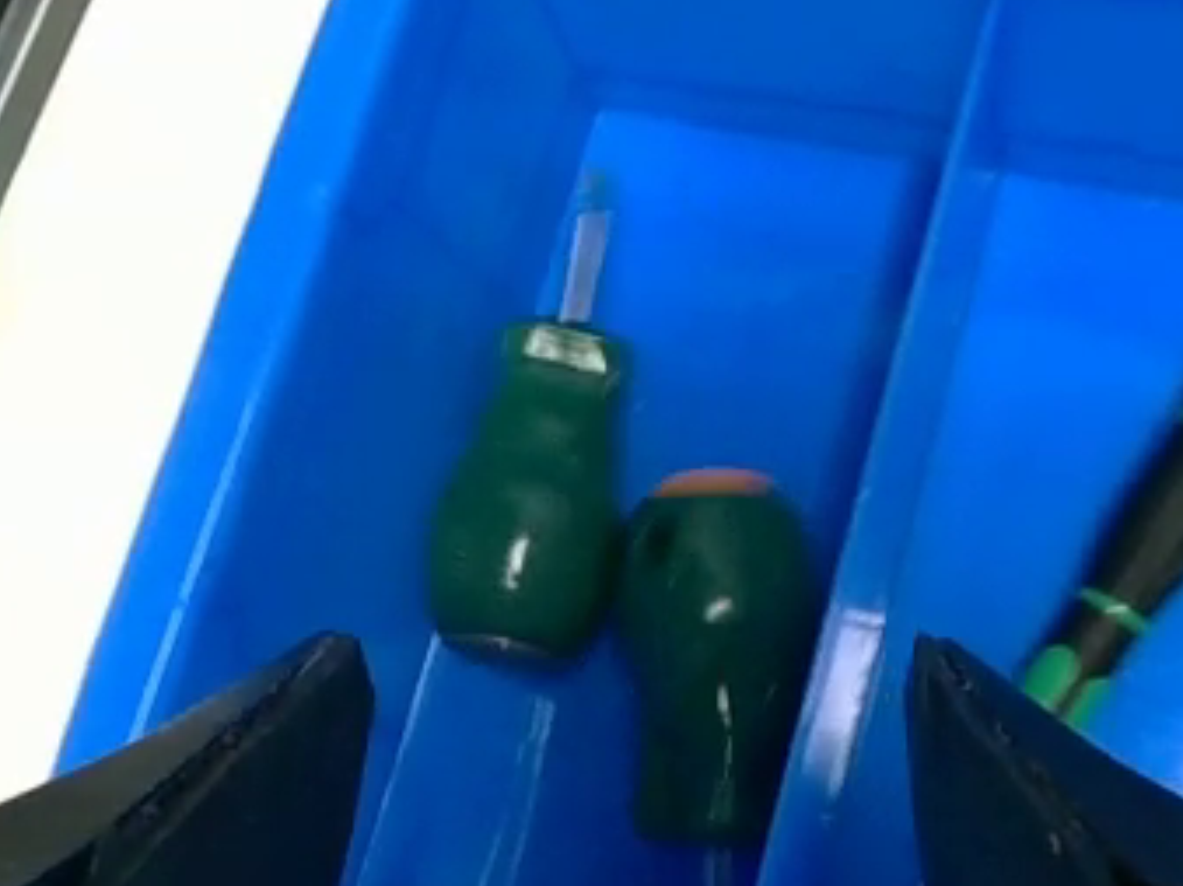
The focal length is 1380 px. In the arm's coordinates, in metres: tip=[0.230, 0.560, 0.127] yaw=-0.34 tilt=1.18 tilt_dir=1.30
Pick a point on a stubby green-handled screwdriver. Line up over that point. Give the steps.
Stubby green-handled screwdriver: pixel (715, 576)
Where the gripper would land: (727, 752)
Gap right in the image ≈ -0.001 m
Gap up in the image ≈ 0.027 m
Image right, in the arm's axes = (cos(yaw), sin(yaw)) = (cos(-0.34), sin(-0.34)) = (0.943, -0.333)
Image up, in the arm's axes = (-sin(yaw), cos(yaw)) = (0.333, 0.943)
Move = gap right × image right + gap up × image up = -0.001 × (0.943, -0.333) + 0.027 × (0.333, 0.943) = (0.008, 0.026) m
New position = tip + move = (0.230, 0.560) + (0.008, 0.026) = (0.238, 0.586) m
Distance to move = √(0.008² + 0.026²) = 0.027 m
Lined up already (within 0.02 m)? 0.027 ≥ 0.02, so no
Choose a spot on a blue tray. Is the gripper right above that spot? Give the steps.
Blue tray: pixel (974, 131)
Where the gripper would land: (727, 752)
Gap right in the image ≈ 0.043 m
Gap up in the image ≈ 0.092 m
Image right, in the arm's axes = (cos(yaw), sin(yaw)) = (cos(-0.34), sin(-0.34)) = (0.943, -0.333)
Image up, in the arm's axes = (-sin(yaw), cos(yaw)) = (0.333, 0.943)
Move = gap right × image right + gap up × image up = 0.043 × (0.943, -0.333) + 0.092 × (0.333, 0.943) = (0.071, 0.072) m
New position = tip + move = (0.230, 0.560) + (0.071, 0.072) = (0.301, 0.632) m
Distance to move = √(0.071² + 0.072²) = 0.101 m
Lined up (within 0.02 m)? 0.101 ≥ 0.02, so no
